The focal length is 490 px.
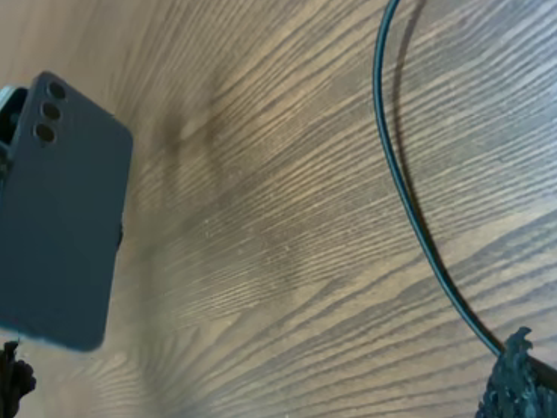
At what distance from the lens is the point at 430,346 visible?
26.1 cm

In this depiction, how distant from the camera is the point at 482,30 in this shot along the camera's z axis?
22.0 centimetres

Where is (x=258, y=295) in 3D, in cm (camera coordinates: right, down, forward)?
(-1.5, 6.3, 36.5)

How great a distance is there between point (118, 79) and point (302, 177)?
0.29 meters

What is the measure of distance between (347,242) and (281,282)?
0.235ft

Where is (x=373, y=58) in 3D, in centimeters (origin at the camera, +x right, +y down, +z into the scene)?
(5.1, -8.2, 26.4)

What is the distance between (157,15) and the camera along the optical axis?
43.1 centimetres

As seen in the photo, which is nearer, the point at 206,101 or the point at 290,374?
the point at 290,374

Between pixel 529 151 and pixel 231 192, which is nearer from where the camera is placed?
pixel 529 151

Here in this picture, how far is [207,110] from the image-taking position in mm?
389

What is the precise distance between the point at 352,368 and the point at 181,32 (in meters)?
0.29

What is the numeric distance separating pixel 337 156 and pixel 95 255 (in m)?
0.15

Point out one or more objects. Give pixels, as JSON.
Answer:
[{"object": "cable", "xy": [393, 163]}]

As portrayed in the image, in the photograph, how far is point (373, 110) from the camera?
26.9cm

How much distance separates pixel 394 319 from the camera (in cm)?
27.6

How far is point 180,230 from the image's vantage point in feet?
1.45

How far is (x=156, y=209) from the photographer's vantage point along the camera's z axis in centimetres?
47.4

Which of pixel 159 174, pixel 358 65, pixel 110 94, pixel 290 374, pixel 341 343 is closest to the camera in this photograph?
pixel 358 65
